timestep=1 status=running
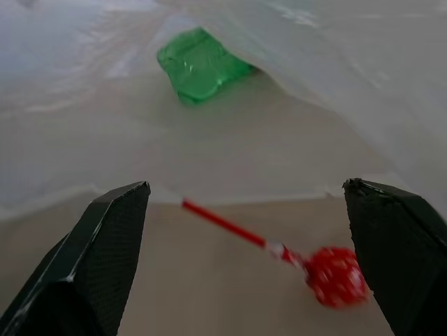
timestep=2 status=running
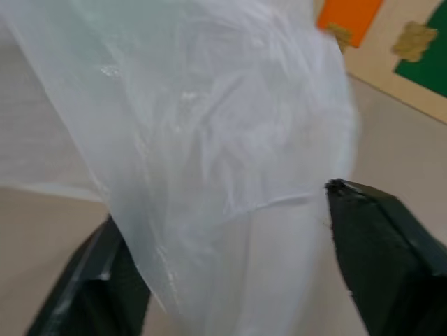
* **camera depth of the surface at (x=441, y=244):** 6.3 cm
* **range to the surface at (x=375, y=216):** 7.2 cm
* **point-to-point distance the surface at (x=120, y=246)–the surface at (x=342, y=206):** 7.0 cm
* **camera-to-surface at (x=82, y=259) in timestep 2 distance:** 6.5 cm
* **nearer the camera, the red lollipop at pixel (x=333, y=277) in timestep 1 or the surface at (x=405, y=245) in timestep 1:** the surface at (x=405, y=245) in timestep 1
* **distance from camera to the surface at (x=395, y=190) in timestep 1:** 7.9 cm
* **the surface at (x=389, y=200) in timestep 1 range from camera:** 7.4 cm
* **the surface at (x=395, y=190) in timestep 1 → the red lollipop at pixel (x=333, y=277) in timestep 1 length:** 5.8 cm
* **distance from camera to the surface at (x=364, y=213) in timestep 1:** 8.6 cm
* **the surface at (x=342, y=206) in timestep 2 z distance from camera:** 9.1 cm
